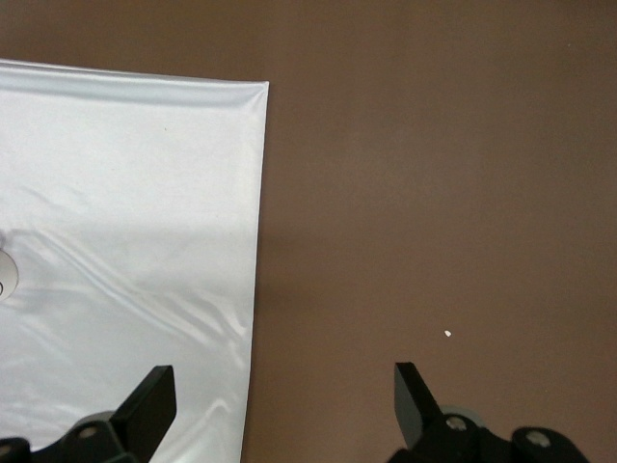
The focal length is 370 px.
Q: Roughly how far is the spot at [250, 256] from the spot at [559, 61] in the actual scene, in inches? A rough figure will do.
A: 21 in
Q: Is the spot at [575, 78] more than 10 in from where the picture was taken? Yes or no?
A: yes
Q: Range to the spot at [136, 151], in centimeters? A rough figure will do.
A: 53 cm
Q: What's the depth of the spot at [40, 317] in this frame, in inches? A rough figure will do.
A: 22 in
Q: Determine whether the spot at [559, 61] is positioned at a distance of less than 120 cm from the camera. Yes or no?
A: yes
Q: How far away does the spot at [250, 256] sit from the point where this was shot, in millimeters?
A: 551 mm
